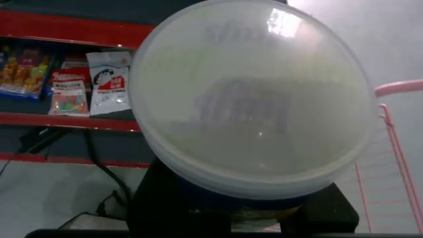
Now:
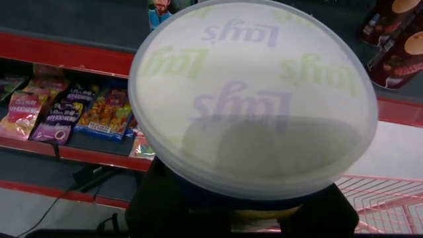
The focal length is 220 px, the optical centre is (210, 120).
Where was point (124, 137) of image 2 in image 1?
[42, 97]
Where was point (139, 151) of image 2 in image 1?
[57, 109]
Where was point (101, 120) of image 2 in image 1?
[14, 81]
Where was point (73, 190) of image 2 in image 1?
[24, 152]
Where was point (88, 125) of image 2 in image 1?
[1, 88]
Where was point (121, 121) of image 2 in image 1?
[36, 80]
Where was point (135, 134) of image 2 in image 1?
[52, 92]
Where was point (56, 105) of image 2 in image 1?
out of view
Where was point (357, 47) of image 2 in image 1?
out of view
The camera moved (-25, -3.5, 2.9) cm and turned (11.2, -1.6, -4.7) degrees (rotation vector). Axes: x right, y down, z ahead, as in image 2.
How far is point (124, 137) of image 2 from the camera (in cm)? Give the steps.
In image 1: (42, 97)
Lens distortion: small
Corrected for the turn = (42, 97) rotated by (-11.2, 1.6, 4.7) degrees = (53, 127)
Parallax in x = 53 − 124 = -71 px
Pixels from centre = 53 − 210 = -157 px
Depth = (focal length × move right − pixels from centre × move ahead) / parallax = (220 × (-25) − (-157) × 2.9) / (-71) = (-5500 − (-455.3)) / (-71) = -5044.7 / (-71) = 71.1 cm
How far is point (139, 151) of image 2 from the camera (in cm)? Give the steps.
In image 1: (57, 109)
Lens distortion: small
Corrected for the turn = (57, 109) rotated by (-11.2, 1.6, 4.7) degrees = (65, 140)
Parallax in x = 65 − 139 = -74 px
Pixels from centre = 65 − 210 = -145 px
Depth = (focal length × move right − pixels from centre × move ahead) / parallax = (220 × (-25) − (-145) × 2.9) / (-74) = (-5500 − (-420.5)) / (-74) = -5079.5 / (-74) = 68.6 cm
